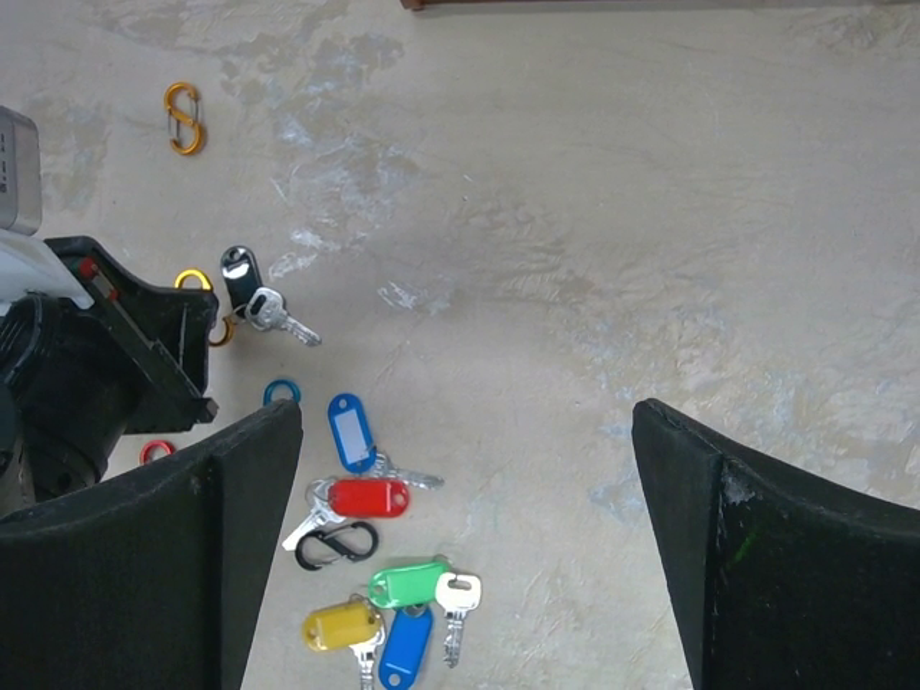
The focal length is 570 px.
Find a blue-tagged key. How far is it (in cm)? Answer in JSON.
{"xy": [404, 653], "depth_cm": 31.5}
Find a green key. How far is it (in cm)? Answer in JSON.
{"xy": [407, 585], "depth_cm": 31.8}
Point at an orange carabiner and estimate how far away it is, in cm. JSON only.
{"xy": [177, 115], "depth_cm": 37.7}
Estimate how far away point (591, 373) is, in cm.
32.3
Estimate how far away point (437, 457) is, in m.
0.331
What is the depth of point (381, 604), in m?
0.319
